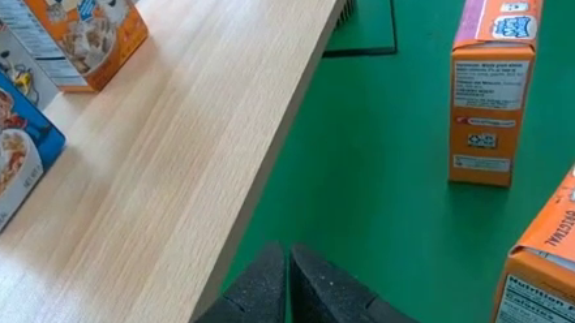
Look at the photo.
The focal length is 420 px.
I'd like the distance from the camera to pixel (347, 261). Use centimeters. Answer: 31.8
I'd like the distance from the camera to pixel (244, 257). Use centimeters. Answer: 34.6
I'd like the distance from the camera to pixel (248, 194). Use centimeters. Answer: 19.2
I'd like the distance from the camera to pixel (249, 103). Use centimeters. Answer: 23.4
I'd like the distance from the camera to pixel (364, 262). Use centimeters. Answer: 31.3
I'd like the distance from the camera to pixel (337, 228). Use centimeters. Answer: 34.0
